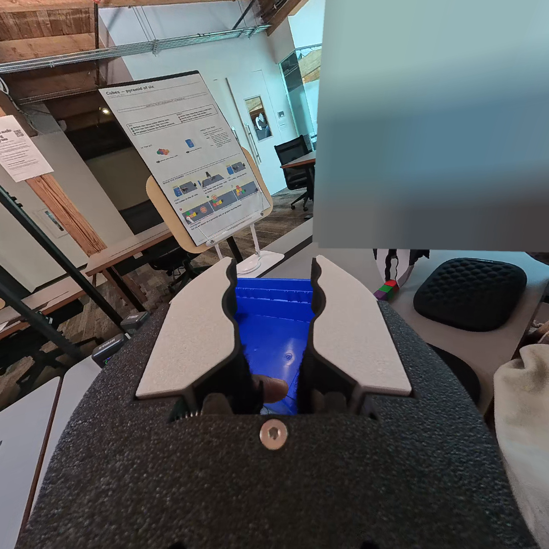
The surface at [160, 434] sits 2.0in from the camera.
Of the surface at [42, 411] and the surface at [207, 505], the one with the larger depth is the surface at [42, 411].
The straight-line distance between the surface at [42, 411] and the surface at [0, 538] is 10.1in.
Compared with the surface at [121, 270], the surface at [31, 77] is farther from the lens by 82.5in.
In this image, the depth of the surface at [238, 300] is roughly 22.5in.
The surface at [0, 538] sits 12.6in from the camera.
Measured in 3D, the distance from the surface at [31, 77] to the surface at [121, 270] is 186.6in.
